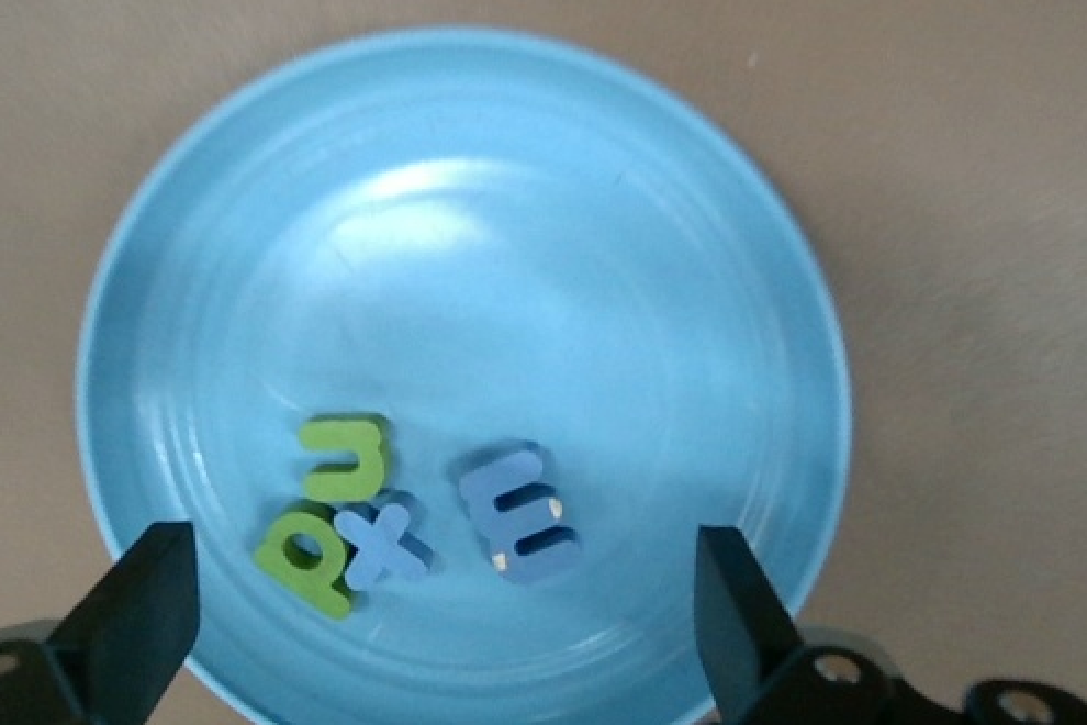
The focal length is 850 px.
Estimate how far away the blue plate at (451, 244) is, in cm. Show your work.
True size ≈ 19.6 cm
Edge pixels: (75, 399), (850, 399)
Size in the image = 850 - 75 = 775 px
Distance = focal length * true size / size in the image = 850 * 19.6 / 775 = 21.5 cm
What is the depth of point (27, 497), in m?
0.25
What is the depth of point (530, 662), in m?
0.23
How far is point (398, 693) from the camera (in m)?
0.24
